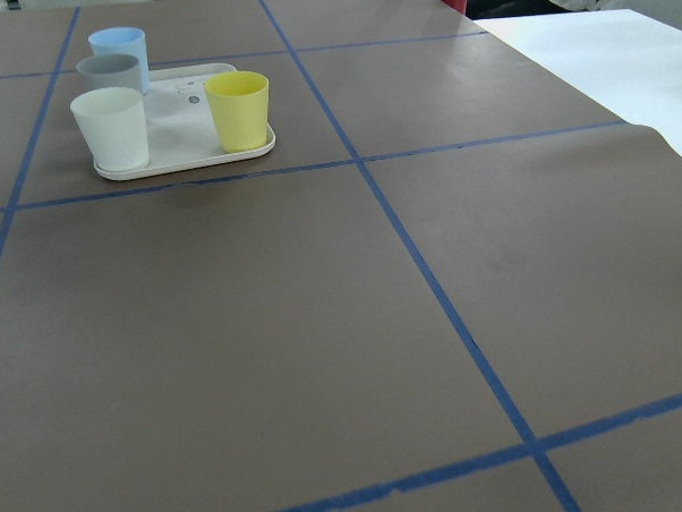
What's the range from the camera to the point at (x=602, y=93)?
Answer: Around 106.7 cm.
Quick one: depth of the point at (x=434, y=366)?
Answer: Around 41.3 cm.
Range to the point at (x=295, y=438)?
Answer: Around 36.4 cm.
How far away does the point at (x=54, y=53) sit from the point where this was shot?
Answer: Around 92.3 cm.
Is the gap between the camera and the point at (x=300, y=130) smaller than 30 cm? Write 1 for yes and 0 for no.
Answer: 0
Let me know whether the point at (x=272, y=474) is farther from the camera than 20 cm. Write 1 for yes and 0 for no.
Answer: 1
